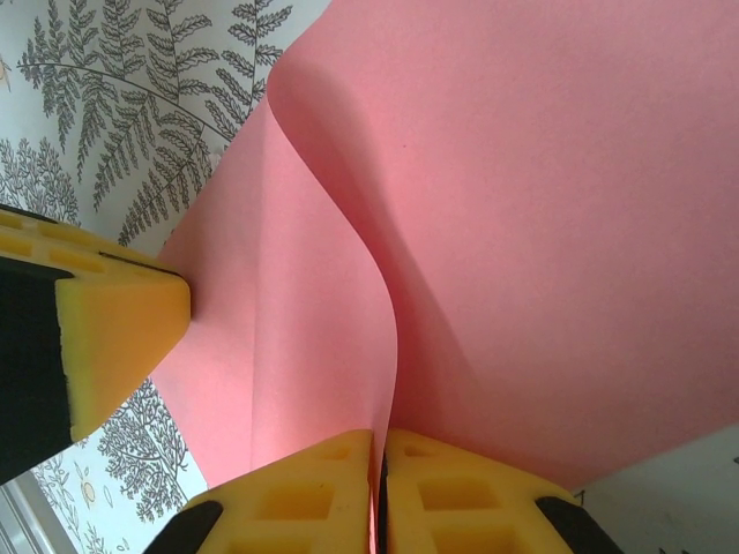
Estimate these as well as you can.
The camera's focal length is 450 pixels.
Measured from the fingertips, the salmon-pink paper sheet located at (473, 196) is 54 millimetres away.
